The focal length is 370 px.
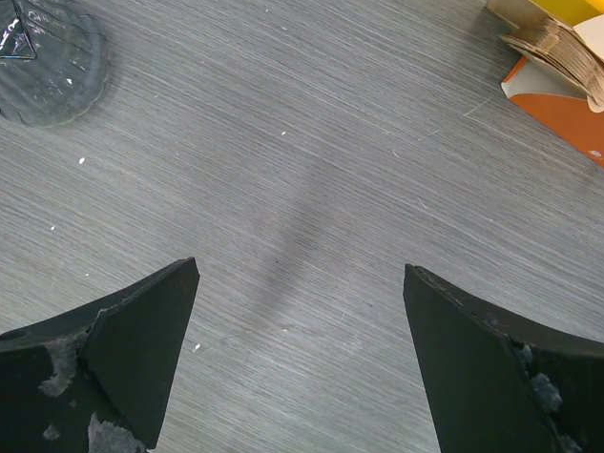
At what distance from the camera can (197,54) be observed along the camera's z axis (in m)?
0.32

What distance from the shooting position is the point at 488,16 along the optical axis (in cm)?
31.7

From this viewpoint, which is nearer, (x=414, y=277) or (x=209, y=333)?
(x=414, y=277)

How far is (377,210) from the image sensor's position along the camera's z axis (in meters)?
0.31

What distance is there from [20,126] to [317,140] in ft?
0.83

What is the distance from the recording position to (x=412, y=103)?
31.6 cm

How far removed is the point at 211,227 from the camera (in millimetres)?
314

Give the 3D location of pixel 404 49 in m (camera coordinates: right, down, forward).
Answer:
(0.087, -0.152, 0.317)

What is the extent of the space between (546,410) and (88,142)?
35.3cm

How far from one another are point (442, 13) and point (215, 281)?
0.30 metres

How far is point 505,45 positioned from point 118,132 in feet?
1.11

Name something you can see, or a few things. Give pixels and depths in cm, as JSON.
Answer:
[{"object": "coffee filter", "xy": [559, 52], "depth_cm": 21.5}]

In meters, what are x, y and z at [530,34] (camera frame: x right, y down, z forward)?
(0.146, -0.123, 0.235)

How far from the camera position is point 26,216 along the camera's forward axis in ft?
1.03

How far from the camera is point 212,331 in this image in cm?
31.1

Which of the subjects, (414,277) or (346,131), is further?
(346,131)

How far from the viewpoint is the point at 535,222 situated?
312mm

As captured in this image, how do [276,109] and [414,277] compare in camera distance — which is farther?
[276,109]
